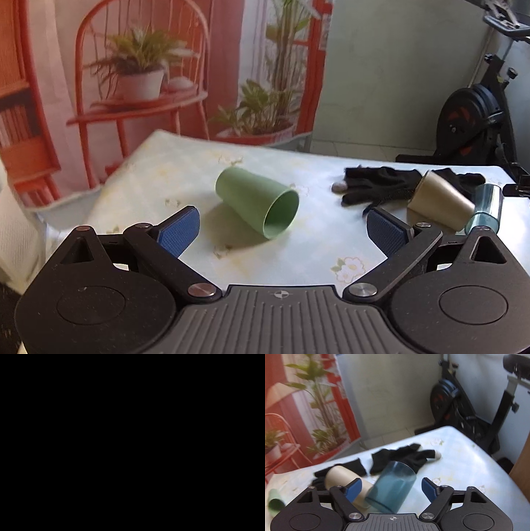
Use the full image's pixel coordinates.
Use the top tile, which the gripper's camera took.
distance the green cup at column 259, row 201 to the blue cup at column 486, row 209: 36.2 centimetres.
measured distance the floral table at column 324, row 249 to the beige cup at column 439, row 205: 20.1 centimetres.
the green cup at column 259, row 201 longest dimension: 12.1 centimetres.
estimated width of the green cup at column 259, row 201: 6.5 centimetres.
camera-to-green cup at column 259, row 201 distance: 33.0 centimetres.
